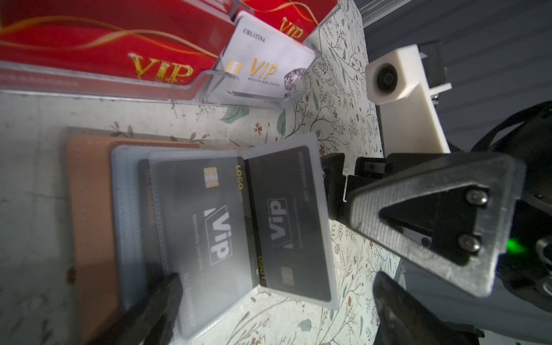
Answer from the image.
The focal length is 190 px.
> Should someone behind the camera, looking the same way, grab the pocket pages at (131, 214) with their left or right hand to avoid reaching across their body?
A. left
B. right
A. left
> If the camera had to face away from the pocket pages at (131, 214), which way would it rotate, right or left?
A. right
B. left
A. right
